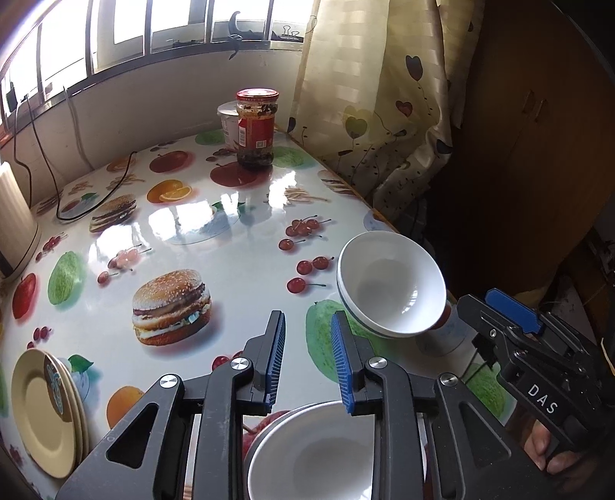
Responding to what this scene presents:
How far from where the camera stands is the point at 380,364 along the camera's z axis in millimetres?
75

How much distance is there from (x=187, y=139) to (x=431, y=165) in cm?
57.5

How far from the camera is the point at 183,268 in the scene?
0.245m

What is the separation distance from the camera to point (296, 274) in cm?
26.2

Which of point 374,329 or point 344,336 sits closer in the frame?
point 344,336

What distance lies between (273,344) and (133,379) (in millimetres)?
188

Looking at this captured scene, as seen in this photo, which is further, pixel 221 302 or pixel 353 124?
pixel 353 124

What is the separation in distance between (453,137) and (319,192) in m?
0.734

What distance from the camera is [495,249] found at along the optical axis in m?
0.698

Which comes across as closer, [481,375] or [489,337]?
[489,337]

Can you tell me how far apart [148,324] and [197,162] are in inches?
12.22

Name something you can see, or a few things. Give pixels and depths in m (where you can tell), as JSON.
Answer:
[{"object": "red-lidded jar", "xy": [256, 127], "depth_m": 0.317}, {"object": "white tub", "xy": [227, 123], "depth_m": 0.366}, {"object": "black cable", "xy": [82, 215]}, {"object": "fruit-print table", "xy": [238, 269], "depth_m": 0.256}]

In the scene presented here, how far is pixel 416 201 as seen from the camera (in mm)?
700

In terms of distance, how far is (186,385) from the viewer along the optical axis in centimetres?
6.4

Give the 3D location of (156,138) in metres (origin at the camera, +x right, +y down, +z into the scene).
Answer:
(-0.350, -0.280, 0.421)

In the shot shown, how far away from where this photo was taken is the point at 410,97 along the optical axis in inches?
17.76

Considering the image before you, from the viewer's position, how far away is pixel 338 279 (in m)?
0.196

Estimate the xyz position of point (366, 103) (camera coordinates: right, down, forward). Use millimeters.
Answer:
(126, -322, 403)
